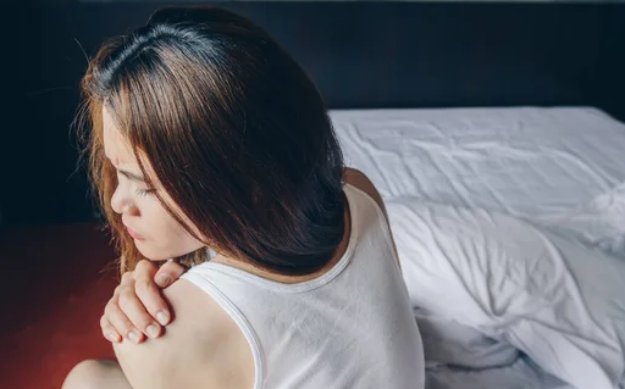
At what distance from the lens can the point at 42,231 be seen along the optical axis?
1976mm

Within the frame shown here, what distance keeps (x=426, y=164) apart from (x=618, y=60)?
45.3 inches

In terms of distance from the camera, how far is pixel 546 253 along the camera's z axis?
3.52 feet

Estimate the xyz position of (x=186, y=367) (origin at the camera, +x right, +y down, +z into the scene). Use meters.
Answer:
(-0.13, 0.18, 0.57)

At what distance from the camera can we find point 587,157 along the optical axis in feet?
6.10

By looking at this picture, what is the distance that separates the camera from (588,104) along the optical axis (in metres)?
2.38

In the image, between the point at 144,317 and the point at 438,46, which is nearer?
the point at 144,317

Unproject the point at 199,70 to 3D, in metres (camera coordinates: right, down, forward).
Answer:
(-0.12, -0.13, 0.55)

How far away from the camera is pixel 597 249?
3.78ft

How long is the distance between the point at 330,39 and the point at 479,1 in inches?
23.8

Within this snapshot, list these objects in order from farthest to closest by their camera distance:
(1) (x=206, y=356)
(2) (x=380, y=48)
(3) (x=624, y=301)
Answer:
(2) (x=380, y=48) → (3) (x=624, y=301) → (1) (x=206, y=356)

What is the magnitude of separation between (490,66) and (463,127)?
1.15ft

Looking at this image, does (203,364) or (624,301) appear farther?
(624,301)

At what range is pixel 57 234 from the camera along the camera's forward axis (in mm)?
1964

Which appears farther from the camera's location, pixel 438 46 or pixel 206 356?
pixel 438 46

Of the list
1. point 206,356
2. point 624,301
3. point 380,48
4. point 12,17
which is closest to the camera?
point 206,356

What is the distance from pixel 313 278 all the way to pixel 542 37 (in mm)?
1962

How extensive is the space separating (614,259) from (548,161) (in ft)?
2.59

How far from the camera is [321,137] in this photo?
2.08 feet

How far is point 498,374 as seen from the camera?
1022mm

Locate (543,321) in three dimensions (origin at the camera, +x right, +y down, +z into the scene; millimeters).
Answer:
(410, 225, 981)

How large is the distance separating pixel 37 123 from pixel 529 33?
1886mm

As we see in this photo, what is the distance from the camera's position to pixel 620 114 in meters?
2.45
